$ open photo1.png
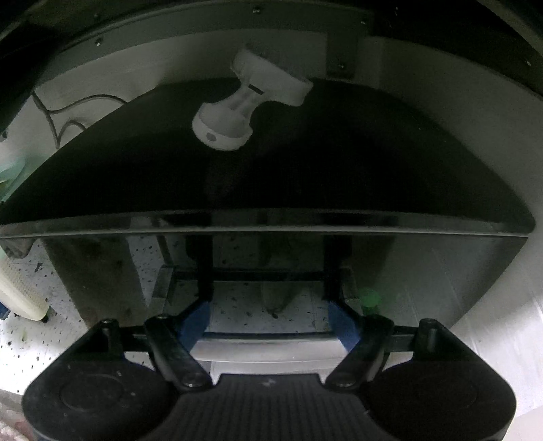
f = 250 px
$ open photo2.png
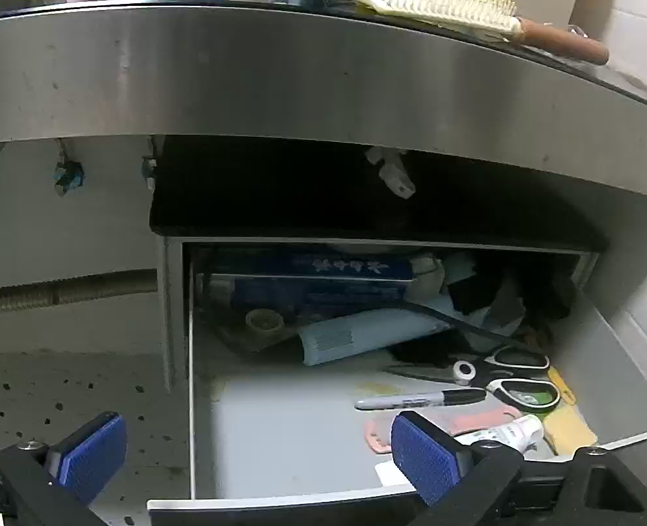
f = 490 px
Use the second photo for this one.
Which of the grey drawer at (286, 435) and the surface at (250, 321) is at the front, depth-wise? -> The grey drawer at (286, 435)
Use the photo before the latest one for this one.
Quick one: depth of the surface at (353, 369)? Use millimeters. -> 61 millimetres
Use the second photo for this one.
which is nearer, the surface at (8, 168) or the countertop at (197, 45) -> The countertop at (197, 45)
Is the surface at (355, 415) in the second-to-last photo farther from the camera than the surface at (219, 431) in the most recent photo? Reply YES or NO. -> NO
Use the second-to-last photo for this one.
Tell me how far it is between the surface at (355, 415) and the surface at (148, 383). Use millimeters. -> 49 millimetres
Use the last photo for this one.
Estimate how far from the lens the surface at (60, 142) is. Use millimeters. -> 685 millimetres
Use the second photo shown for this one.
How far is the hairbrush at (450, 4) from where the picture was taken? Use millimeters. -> 256 millimetres
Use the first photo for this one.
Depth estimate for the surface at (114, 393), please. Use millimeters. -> 44 millimetres
